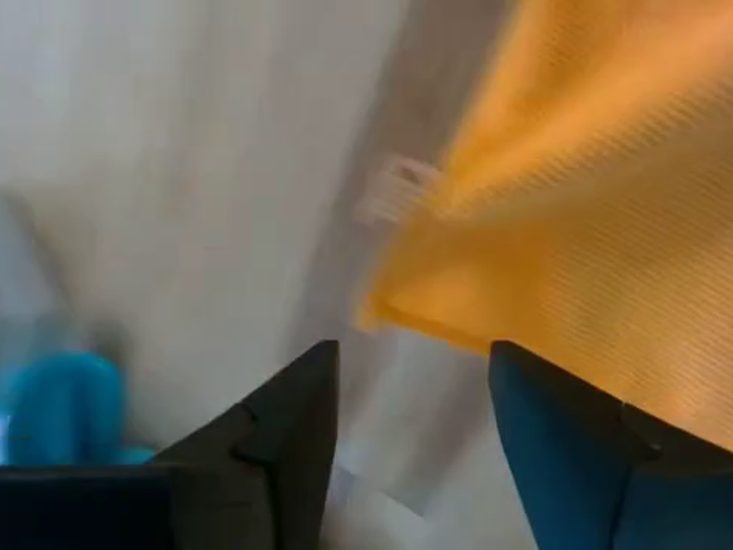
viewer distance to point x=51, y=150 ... 23 centimeters
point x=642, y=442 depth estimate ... 6 centimeters
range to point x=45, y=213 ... 24 centimeters
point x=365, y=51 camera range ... 16 centimeters
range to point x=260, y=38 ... 18 centimeters
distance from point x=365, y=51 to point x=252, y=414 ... 13 centimeters
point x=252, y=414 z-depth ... 7 centimeters
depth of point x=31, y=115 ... 23 centimeters
